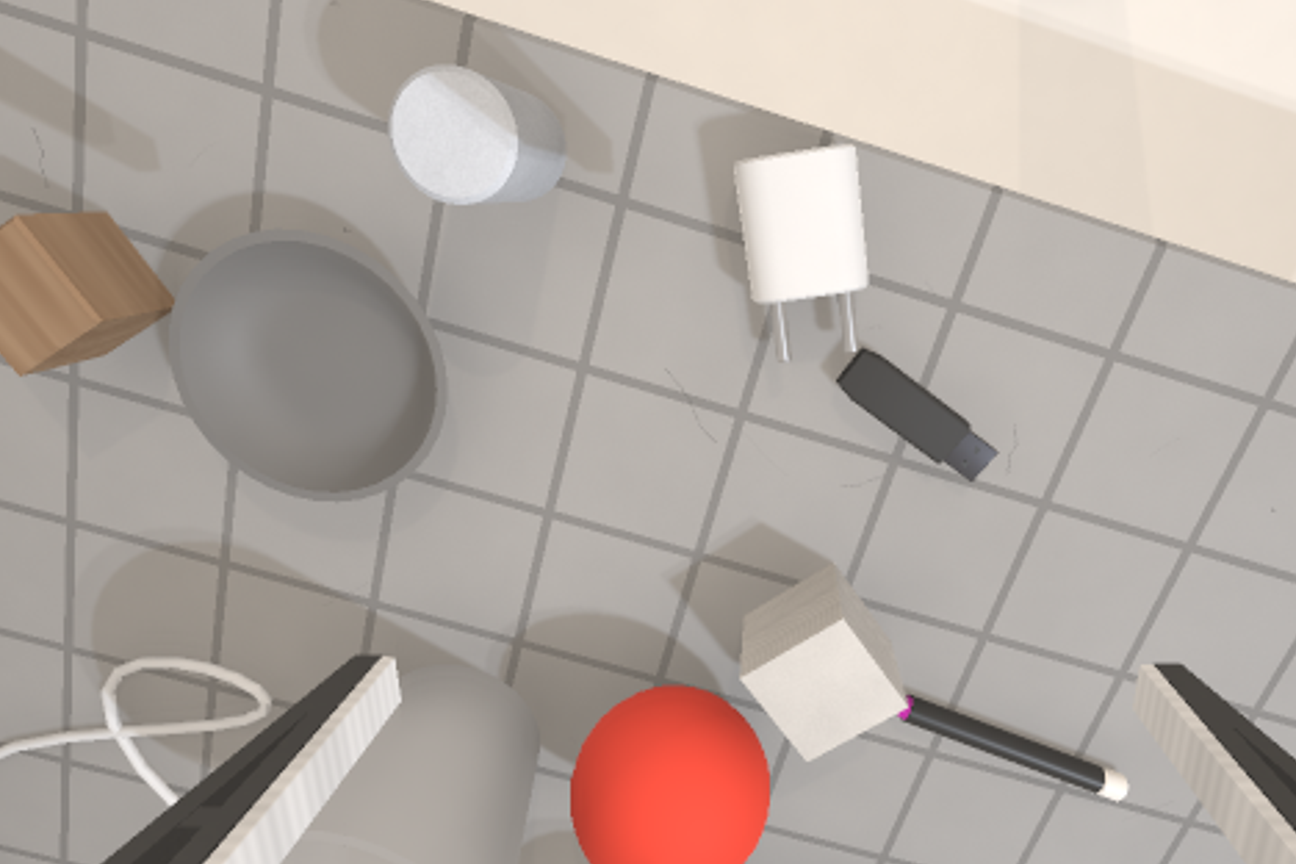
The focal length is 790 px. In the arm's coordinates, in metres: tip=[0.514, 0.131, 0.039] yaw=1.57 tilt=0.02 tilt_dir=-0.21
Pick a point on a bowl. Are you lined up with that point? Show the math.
Bowl: at (308, 364)
Spot straight below the gripper: (768, 410)
Error right in the image ~ -0.137 m
Error up in the image ~ 0.014 m
Image right, in the arm's axes = (cos(yaw), sin(yaw)) = (cos(1.57), sin(1.57)) = (0.001, 1.000)
Image up, in the arm's axes = (-sin(yaw), cos(yaw)) = (-1.000, 0.001)
Move = error right * image right + error up * image up = -0.137 * (0.001, 1.000) + 0.014 * (-1.000, 0.001) = (-0.014, -0.137) m
New position = tip + move = (0.514, 0.131) + (-0.014, -0.137) = (0.500, -0.006) m
Length of the move = sqrt((-0.014)**2 + (-0.137)**2) = 0.138 m
Lined up (within 0.02 m)? 0.138 >= 0.02, so no
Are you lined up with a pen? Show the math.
Pen: at (1014, 749)
Spot straight below the gripper: (768, 410)
Error right in the image ~ 0.084 m
Error up in the image ~ -0.115 m
Image right, in the arm's axes = (cos(yaw), sin(yaw)) = (cos(1.57), sin(1.57)) = (0.001, 1.000)
Image up, in the arm's axes = (-sin(yaw), cos(yaw)) = (-1.000, 0.001)
Move = error right * image right + error up * image up = 0.084 * (0.001, 1.000) + (-0.115) * (-1.000, 0.001) = (0.115, 0.084) m
New position = tip + move = (0.514, 0.131) + (0.115, 0.084) = (0.629, 0.215) m
Length of the move = sqrt(0.115**2 + 0.084**2) = 0.142 m
Lined up (within 0.02 m)? 0.142 >= 0.02, so no
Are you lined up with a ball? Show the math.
Ball: at (671, 793)
Spot straight below the gripper: (768, 410)
Error right in the image ~ -0.026 m
Error up in the image ~ -0.095 m
Image right, in the arm's axes = (cos(yaw), sin(yaw)) = (cos(1.57), sin(1.57)) = (0.001, 1.000)
Image up, in the arm's axes = (-sin(yaw), cos(yaw)) = (-1.000, 0.001)
Move = error right * image right + error up * image up = -0.026 * (0.001, 1.000) + (-0.095) * (-1.000, 0.001) = (0.095, -0.026) m
New position = tip + move = (0.514, 0.131) + (0.095, -0.026) = (0.609, 0.105) m
Length of the move = sqrt(0.095**2 + (-0.026)**2) = 0.098 m
Lined up (within 0.02 m)? 0.098 >= 0.02, so no
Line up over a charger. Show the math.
Charger: at (804, 234)
Spot straight below the gripper: (768, 410)
Error right in the image ~ 0.008 m
Error up in the image ~ 0.052 m
Image right, in the arm's axes = (cos(yaw), sin(yaw)) = (cos(1.57), sin(1.57)) = (0.001, 1.000)
Image up, in the arm's axes = (-sin(yaw), cos(yaw)) = (-1.000, 0.001)
Move = error right * image right + error up * image up = 0.008 * (0.001, 1.000) + 0.052 * (-1.000, 0.001) = (-0.052, 0.008) m
New position = tip + move = (0.514, 0.131) + (-0.052, 0.008) = (0.462, 0.139) m
Length of the move = sqrt((-0.052)**2 + 0.008**2) = 0.053 m
Lined up before the move (within 0.02 m)? 0.053 >= 0.02, so no
